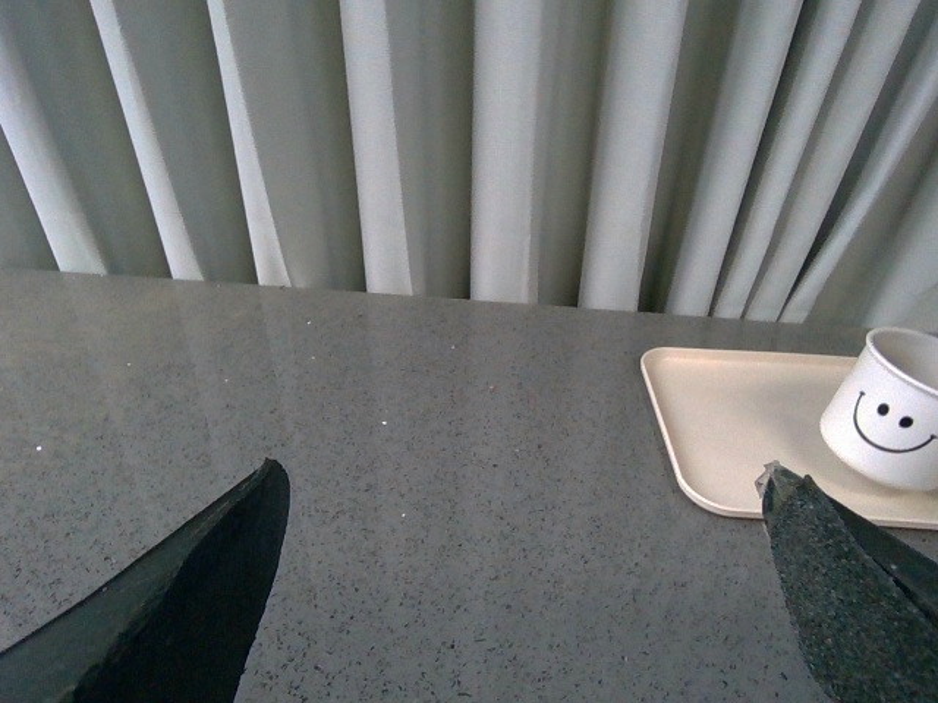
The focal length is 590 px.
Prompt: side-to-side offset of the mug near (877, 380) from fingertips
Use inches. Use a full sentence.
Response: Centering the tool tip on the mug near (877, 380) calls for a sideways translation of 10.8 in right.

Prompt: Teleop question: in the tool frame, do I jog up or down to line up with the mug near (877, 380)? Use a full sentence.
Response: To aim directly at the mug near (877, 380), the end effector must shift, in its own frame, down.

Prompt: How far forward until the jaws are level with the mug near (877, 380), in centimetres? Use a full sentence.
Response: In the gripper's forward direction, the gap from the tips to the mug near (877, 380) measures 26.1 cm.

